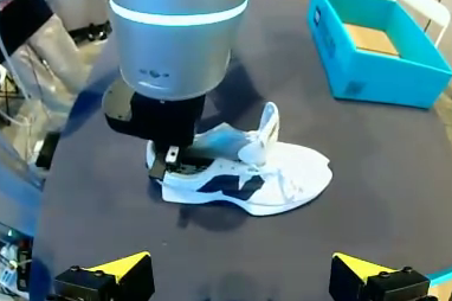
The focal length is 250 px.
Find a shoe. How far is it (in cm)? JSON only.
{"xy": [285, 177], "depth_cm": 35.9}
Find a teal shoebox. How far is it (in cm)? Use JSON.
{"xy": [411, 77], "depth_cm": 44.1}
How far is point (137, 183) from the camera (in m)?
0.43
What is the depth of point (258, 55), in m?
0.59
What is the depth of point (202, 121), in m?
0.49
